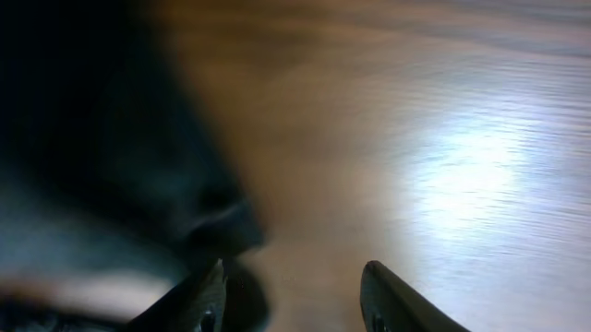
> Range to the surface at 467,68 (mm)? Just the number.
113
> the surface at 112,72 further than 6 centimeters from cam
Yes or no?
Yes.
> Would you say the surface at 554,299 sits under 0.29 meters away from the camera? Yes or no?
Yes.
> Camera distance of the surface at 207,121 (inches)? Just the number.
5.8
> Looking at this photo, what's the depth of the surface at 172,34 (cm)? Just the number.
12.3
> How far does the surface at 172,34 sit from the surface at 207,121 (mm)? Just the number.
41
